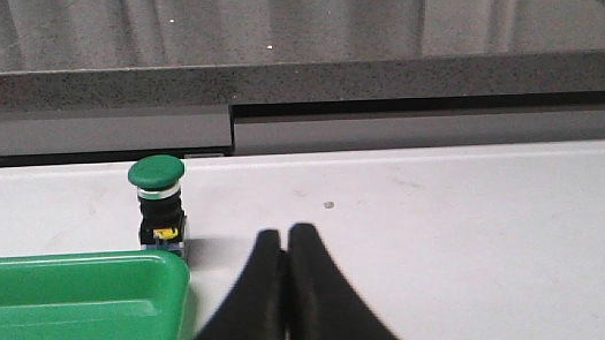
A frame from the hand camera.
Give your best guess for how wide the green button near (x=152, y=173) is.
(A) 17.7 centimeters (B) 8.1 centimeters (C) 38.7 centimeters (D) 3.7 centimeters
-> D
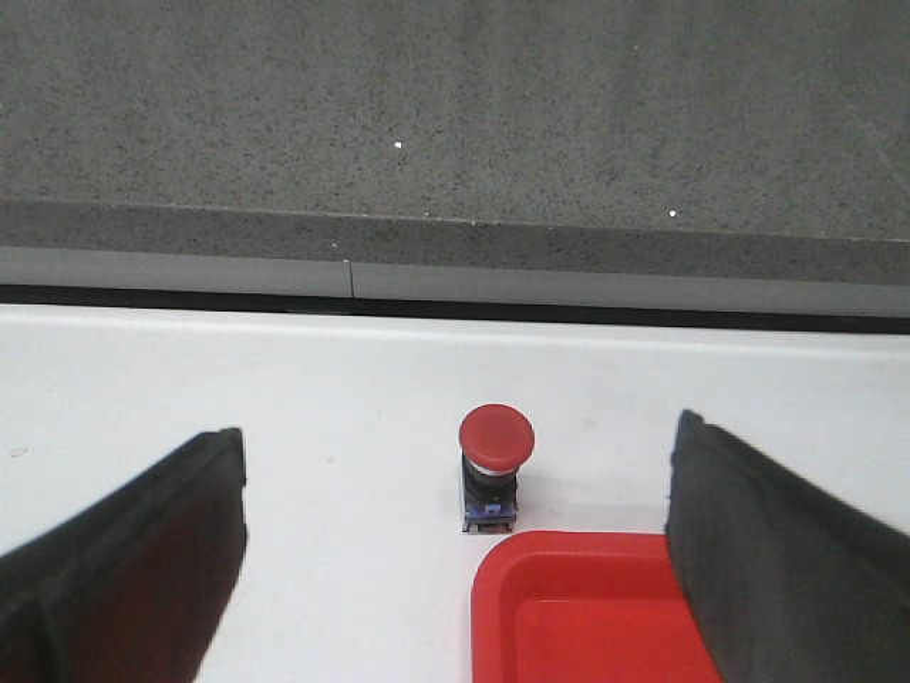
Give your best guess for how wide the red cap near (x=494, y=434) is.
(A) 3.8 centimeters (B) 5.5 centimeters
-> A
